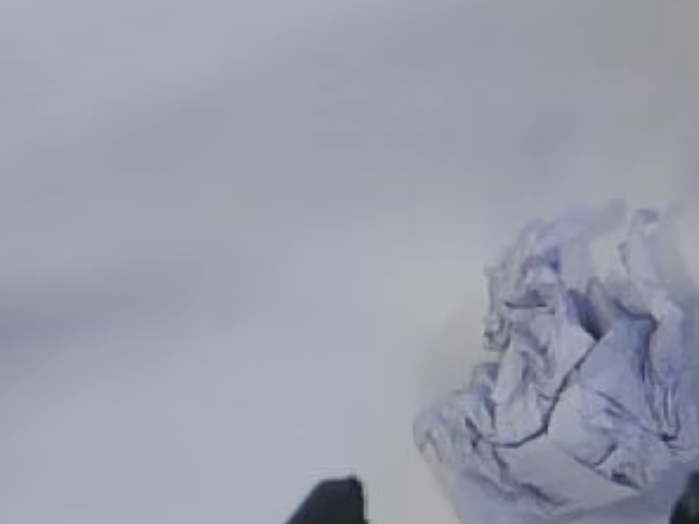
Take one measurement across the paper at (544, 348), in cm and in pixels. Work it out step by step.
True span: about 6.8 cm
Edges: (519, 236), (580, 508)
Span in pixels = sqrt((580 - 519)^2 + (508 - 236)^2) = 279 px
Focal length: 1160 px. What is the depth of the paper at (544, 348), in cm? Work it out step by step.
Depth = focal length * true span / span in pixels = 1160 * 6.8 / 279 = 28.3 cm
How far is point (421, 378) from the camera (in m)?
0.315
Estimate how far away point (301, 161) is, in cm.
34.5
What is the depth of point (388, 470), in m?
0.305
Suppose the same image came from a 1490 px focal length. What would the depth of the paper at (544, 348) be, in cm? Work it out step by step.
Depth = focal length * true span / span in pixels = 1490 * 6.8 / 279 = 36.3 cm
